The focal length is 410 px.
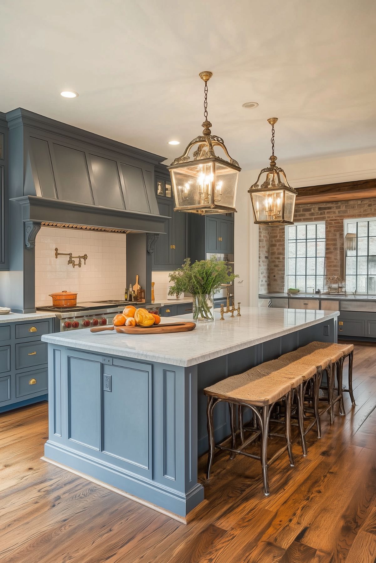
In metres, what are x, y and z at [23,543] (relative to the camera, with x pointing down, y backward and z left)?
(1.28, -2.00, 0.80)

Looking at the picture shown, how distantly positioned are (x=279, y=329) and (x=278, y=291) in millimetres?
6424

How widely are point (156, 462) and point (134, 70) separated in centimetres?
295

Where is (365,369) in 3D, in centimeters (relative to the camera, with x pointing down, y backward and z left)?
(119, -554, -241)

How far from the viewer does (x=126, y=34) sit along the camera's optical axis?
2842mm

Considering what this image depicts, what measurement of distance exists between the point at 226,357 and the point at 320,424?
3.46 feet

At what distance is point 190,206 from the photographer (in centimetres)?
275

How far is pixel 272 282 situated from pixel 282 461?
268 inches

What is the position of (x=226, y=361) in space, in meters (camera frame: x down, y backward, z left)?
(0.61, -3.10, -0.29)

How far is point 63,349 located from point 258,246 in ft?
15.6

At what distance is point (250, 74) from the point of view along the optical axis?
3428 millimetres

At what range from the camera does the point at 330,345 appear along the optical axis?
3.99 meters

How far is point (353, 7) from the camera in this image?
2570 mm

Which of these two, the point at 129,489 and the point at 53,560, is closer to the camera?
the point at 53,560

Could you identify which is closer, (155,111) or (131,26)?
(131,26)

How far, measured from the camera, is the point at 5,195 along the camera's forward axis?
4.29 metres

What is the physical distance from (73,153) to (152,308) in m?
2.26

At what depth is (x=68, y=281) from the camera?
5195mm

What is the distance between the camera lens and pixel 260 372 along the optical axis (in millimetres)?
3008

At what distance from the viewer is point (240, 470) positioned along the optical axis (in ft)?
8.93

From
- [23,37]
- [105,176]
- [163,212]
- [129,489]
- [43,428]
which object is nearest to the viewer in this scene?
[129,489]

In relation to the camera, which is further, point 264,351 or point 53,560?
point 264,351

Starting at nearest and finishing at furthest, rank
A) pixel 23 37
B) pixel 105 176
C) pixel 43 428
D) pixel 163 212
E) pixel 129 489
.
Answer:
pixel 129 489 → pixel 23 37 → pixel 43 428 → pixel 105 176 → pixel 163 212
